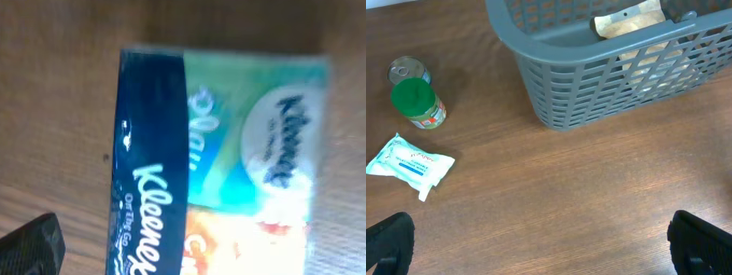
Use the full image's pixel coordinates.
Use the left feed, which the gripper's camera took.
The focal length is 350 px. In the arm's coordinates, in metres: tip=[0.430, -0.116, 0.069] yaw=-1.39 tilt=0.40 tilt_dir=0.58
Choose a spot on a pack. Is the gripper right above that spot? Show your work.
Pack: at (213, 192)
Going straight down, the gripper lands at: (243, 203)
Error right in the picture ≈ -0.010 m
Error up in the picture ≈ 0.003 m
Picture right, in the arm's axes = (cos(yaw), sin(yaw)) = (cos(-1.39), sin(-1.39)) = (0.180, -0.984)
Picture up, in the arm's axes = (-sin(yaw), cos(yaw)) = (0.984, 0.180)
Move = error right × picture right + error up × picture up = -0.010 × (0.180, -0.984) + 0.003 × (0.984, 0.180) = (0.001, 0.010) m
Goal = tip + move = (0.430, -0.116) + (0.001, 0.010) = (0.431, -0.106) m
Length of the move = √(0.001² + 0.010²) = 0.010 m
Lined up (within 0.02 m)? 0.010 < 0.02, so yes
